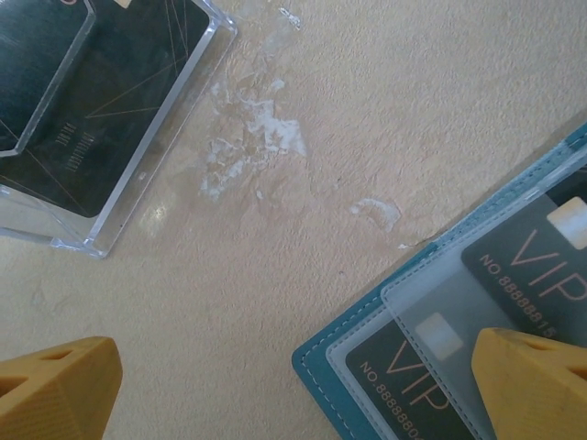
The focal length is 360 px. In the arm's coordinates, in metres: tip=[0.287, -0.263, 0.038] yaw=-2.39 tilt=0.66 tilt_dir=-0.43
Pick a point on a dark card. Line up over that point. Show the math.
Dark card: pixel (383, 364)
Going straight down, the gripper lands at: (310, 335)
Offset right in the image ≈ 0.023 m
Offset up in the image ≈ -0.006 m
Image right, in the arm's axes = (cos(yaw), sin(yaw)) = (cos(-2.39), sin(-2.39)) = (-0.731, -0.683)
Image up, in the arm's axes = (-sin(yaw), cos(yaw)) = (0.683, -0.731)
Move = offset right × image right + offset up × image up = 0.023 × (-0.731, -0.683) + (-0.006) × (0.683, -0.731) = (-0.021, -0.011) m
Goal = tip + move = (0.287, -0.263) + (-0.021, -0.011) = (0.266, -0.274) m
Distance to move = √((-0.021)² + (-0.011)²) = 0.024 m
Lined up before moving (within 0.02 m)? 0.024 ≥ 0.02, so no
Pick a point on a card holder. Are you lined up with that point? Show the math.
Card holder: pixel (370, 334)
Going straight down, the gripper lands at: (310, 335)
Offset right in the image ≈ 0.019 m
Offset up in the image ≈ 0.001 m
Image right, in the arm's axes = (cos(yaw), sin(yaw)) = (cos(-2.39), sin(-2.39)) = (-0.731, -0.683)
Image up, in the arm's axes = (-sin(yaw), cos(yaw)) = (0.683, -0.731)
Move = offset right × image right + offset up × image up = 0.019 × (-0.731, -0.683) + 0.001 × (0.683, -0.731) = (-0.013, -0.014) m
Goal = tip + move = (0.287, -0.263) + (-0.013, -0.014) = (0.274, -0.277) m
Distance to move = √((-0.013)² + (-0.014)²) = 0.019 m
Lined up (within 0.02 m)? 0.019 < 0.02, so yes
